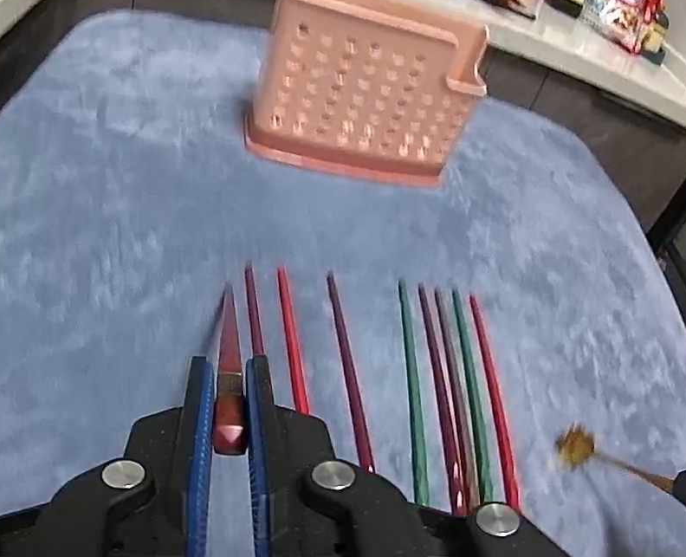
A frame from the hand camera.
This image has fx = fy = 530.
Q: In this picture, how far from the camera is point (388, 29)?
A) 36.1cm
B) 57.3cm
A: A
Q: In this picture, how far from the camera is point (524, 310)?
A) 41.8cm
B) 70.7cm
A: A
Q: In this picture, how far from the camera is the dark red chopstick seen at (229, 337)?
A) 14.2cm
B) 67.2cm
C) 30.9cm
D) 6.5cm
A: C
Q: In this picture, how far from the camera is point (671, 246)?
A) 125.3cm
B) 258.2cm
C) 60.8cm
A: A
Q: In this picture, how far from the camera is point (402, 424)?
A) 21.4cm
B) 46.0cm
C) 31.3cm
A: C
